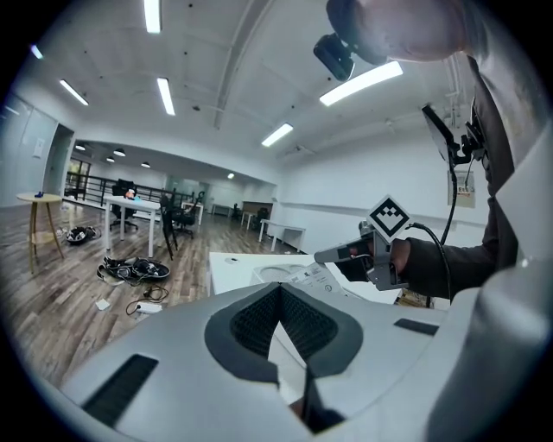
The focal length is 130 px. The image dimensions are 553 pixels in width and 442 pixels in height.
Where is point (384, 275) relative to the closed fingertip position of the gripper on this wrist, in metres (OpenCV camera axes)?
(0.171, 0.044, 0.066)

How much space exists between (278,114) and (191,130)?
272.5 centimetres

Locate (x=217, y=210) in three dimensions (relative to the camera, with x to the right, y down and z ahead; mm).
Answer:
(-2781, -379, 5622)

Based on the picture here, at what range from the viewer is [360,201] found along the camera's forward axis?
7.764ft

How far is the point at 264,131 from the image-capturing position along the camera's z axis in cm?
344.3

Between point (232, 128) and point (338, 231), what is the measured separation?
4.22 metres

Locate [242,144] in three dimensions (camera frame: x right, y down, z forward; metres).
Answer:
(-1.234, -2.519, 4.031)

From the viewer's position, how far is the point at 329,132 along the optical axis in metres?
2.74

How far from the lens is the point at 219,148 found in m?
3.70

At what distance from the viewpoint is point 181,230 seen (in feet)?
8.72

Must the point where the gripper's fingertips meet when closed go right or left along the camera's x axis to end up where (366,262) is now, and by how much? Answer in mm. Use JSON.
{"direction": "right", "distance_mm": 150}

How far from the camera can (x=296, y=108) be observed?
236.0cm

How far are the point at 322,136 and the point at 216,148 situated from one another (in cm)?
319.0

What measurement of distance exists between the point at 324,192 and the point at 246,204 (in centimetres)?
388.1

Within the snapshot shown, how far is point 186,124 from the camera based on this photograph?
9.851 ft

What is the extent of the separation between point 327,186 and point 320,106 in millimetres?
1815

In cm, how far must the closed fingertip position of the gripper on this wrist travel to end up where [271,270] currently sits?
25.1

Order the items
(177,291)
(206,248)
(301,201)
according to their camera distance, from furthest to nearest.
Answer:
(301,201), (206,248), (177,291)

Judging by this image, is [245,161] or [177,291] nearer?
[177,291]

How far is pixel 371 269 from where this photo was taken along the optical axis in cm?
19.0

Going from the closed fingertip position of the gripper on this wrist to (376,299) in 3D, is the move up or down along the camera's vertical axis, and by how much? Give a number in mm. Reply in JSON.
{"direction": "down", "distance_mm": 253}

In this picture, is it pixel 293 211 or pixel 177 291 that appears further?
pixel 293 211

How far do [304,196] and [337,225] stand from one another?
1375 mm

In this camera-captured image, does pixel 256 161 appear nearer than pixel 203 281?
No

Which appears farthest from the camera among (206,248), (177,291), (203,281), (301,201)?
(301,201)

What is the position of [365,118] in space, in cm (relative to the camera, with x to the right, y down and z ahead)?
(170.3, -197.7, 193.2)

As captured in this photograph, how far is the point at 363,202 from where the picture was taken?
2320mm
